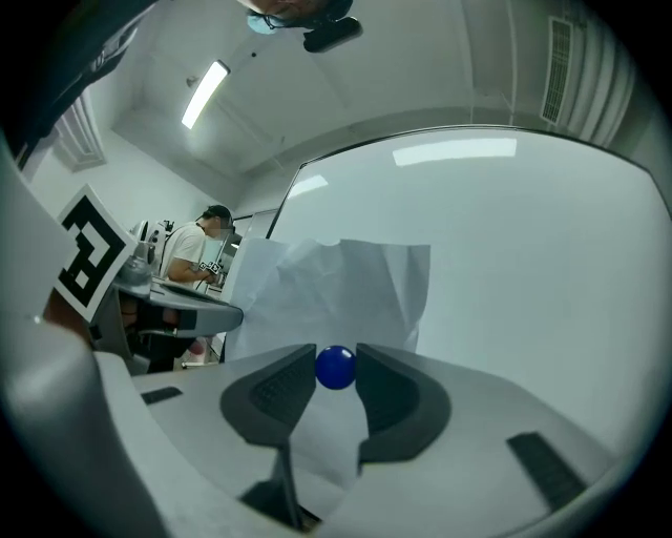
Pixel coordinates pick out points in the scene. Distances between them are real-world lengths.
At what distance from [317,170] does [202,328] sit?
0.48 meters

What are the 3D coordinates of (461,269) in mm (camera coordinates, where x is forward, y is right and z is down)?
(166, 154, 3)

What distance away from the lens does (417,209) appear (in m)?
0.22

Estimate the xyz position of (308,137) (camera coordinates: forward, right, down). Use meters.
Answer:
(2.029, -0.425, -1.993)

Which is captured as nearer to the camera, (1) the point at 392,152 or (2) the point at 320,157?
(1) the point at 392,152

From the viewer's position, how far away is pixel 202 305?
116mm

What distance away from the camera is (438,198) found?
0.21 meters

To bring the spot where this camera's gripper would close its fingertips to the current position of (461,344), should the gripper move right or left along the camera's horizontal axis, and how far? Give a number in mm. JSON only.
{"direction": "right", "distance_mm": 144}

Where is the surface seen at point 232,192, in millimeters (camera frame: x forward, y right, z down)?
(3063, -2354, -1687)

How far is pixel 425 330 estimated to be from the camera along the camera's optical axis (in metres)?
0.16

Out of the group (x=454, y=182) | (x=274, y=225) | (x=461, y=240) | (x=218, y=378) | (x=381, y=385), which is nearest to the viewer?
(x=218, y=378)

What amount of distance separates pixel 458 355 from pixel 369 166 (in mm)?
386

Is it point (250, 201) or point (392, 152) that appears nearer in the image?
point (392, 152)

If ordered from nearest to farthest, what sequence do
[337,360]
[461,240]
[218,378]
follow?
[218,378] → [337,360] → [461,240]

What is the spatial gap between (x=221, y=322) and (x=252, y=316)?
3.8 cm

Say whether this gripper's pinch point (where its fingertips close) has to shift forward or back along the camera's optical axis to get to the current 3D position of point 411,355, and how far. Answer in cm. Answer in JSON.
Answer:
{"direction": "back", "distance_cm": 2.7}

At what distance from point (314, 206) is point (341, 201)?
78 millimetres

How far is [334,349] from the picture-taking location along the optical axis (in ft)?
0.36

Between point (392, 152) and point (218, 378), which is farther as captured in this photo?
point (392, 152)

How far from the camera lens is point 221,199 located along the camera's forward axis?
288.1cm

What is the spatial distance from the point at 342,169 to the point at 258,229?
2417 millimetres

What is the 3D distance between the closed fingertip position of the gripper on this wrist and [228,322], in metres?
0.11

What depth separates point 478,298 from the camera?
144 mm

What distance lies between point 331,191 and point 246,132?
2979 millimetres

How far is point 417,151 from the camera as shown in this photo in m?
0.27

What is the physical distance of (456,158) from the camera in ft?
0.73

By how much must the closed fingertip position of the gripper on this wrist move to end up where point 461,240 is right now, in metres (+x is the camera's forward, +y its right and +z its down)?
(0.070, 0.173, -0.088)
